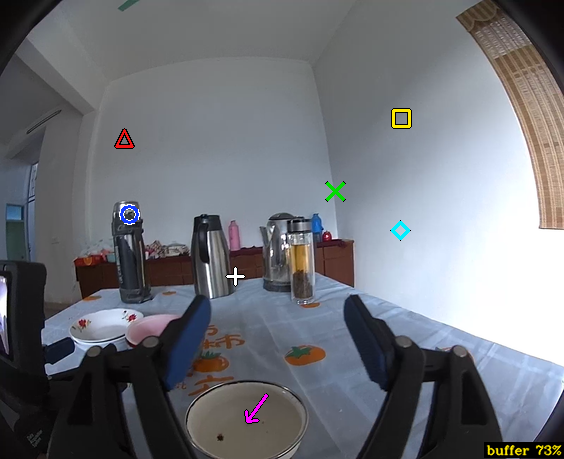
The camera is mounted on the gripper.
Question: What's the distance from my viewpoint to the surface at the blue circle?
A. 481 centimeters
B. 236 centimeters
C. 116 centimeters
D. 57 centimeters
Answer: D

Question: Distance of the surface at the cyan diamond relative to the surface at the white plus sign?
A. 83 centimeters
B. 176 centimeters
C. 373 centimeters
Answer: B

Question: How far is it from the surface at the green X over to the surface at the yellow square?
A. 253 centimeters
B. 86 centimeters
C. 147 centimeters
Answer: C

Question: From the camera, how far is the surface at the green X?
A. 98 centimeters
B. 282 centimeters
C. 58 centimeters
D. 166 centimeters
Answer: B

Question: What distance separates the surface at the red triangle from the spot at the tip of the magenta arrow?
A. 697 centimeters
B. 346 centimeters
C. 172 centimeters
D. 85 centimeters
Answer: B

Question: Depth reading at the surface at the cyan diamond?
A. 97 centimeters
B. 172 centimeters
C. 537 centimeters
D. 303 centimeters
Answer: B

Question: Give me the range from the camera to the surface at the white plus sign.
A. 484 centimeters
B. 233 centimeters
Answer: B

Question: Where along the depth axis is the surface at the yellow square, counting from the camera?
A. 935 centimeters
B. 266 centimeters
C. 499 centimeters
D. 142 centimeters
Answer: D

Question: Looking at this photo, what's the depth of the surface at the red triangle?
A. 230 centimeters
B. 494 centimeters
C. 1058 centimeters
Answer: A

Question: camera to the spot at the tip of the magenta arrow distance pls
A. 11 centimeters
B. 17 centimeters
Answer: B

